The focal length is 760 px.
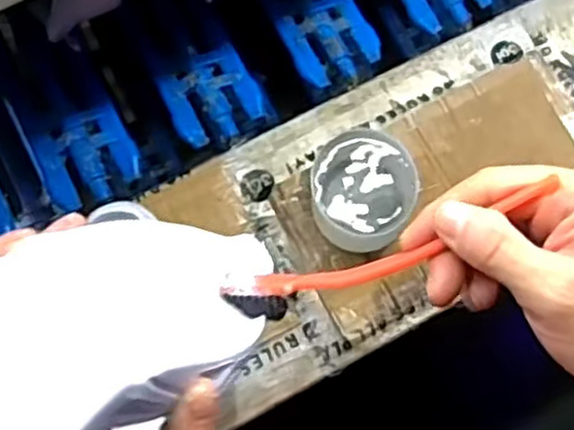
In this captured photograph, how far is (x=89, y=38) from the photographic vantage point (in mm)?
1056

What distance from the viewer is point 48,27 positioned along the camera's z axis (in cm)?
78.4

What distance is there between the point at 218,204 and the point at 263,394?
18.1 cm

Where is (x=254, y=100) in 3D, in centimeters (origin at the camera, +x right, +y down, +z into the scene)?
(-3.0, -12.0, 79.6)

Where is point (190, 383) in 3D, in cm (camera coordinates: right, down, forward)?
(-3.6, 6.5, 30.3)

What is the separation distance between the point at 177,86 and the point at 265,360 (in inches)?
11.66

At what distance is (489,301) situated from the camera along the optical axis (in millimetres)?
330

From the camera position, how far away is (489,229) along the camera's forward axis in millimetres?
306

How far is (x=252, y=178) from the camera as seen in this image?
28.94 inches

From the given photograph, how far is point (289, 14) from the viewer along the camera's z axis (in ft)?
2.682

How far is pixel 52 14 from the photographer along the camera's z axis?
2.561ft

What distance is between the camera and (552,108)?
731 millimetres

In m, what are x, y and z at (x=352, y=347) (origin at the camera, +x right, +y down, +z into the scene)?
(0.062, 0.120, 0.695)

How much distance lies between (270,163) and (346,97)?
0.102 metres

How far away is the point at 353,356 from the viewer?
695 millimetres
